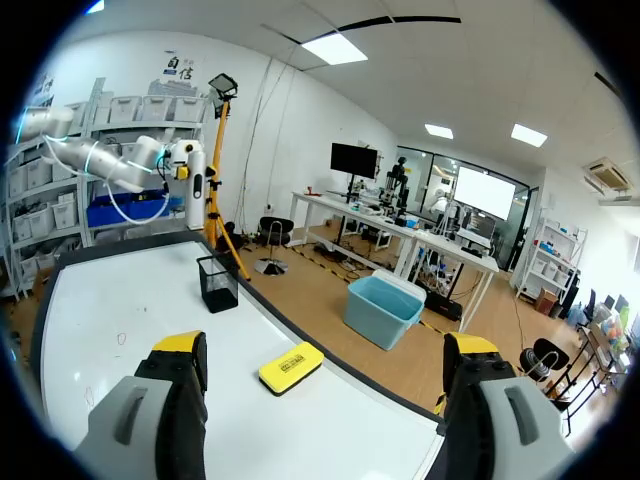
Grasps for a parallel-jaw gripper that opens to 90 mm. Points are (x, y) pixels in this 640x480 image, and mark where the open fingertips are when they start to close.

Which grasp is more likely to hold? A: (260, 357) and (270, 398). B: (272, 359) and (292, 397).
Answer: B

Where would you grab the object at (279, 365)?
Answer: [[270, 359], [303, 392]]

